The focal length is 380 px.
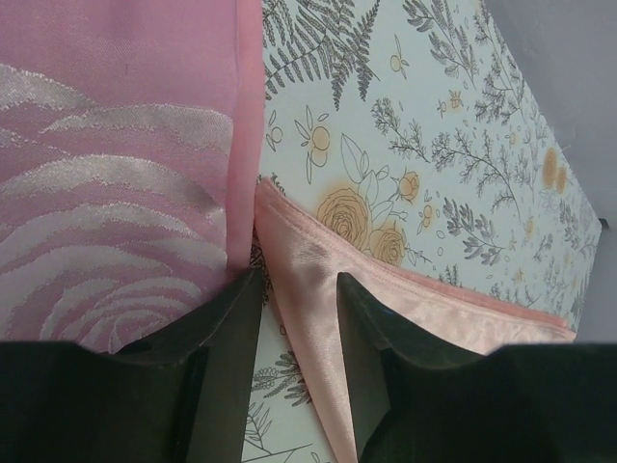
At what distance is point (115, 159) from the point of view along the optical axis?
0.105m

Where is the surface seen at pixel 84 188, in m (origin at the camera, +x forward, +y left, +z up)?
(0.101, 0.058, 0.012)

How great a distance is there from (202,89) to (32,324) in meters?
0.080

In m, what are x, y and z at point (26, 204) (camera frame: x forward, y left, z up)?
(0.094, 0.069, 0.008)

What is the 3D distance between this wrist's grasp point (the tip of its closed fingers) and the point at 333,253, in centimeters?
1.9

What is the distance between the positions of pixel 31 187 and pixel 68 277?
0.025m

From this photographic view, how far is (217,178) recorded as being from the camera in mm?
122

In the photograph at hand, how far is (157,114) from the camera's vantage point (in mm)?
110

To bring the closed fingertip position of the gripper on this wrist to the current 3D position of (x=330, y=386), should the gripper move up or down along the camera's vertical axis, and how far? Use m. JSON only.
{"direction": "down", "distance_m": 0.051}

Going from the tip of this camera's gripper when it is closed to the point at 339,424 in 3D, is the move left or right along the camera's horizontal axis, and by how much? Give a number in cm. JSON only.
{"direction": "right", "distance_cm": 2.0}

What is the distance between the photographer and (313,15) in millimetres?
157

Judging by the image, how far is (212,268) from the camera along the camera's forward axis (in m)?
0.125

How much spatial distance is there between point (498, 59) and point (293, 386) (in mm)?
262

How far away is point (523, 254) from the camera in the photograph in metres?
0.344

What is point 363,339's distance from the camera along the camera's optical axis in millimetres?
87

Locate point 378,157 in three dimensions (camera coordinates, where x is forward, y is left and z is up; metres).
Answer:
(0.194, -0.040, 0.040)

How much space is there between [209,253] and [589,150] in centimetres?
44.3

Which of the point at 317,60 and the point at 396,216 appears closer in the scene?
the point at 317,60

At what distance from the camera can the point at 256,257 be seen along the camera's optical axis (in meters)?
0.151

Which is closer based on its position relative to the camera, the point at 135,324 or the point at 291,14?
the point at 135,324

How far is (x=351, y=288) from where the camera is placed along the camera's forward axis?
12.1 centimetres

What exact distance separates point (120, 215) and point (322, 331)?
0.094m

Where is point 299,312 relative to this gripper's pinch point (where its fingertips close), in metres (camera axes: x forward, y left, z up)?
(0.005, -0.001, -0.013)

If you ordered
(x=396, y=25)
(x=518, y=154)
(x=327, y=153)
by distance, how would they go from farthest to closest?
(x=518, y=154), (x=396, y=25), (x=327, y=153)

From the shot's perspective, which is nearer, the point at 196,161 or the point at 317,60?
the point at 196,161

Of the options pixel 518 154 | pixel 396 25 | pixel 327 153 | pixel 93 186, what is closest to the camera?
pixel 93 186

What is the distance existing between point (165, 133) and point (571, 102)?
0.371m
